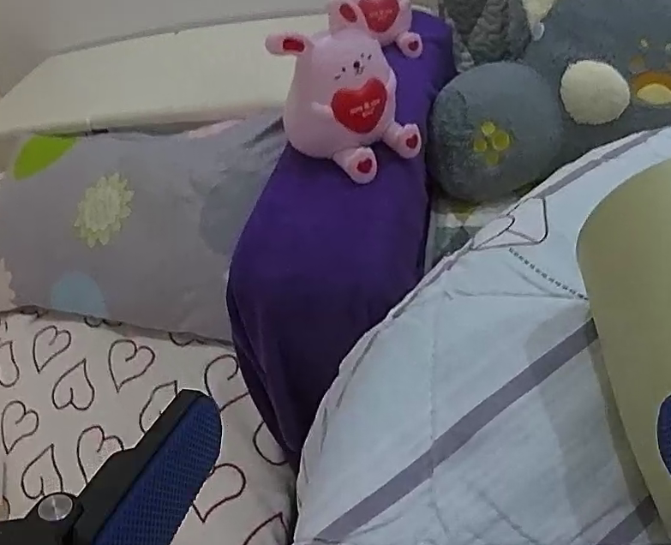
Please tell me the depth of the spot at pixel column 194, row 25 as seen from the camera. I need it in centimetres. 114.7 centimetres.
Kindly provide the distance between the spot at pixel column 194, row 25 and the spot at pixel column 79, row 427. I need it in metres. 0.927 metres.
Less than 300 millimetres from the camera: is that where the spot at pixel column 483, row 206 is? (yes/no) No.
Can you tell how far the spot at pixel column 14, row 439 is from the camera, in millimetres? 686 millimetres.
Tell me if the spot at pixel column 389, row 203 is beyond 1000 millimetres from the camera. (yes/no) No.
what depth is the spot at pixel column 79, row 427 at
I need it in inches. 27.1 inches.
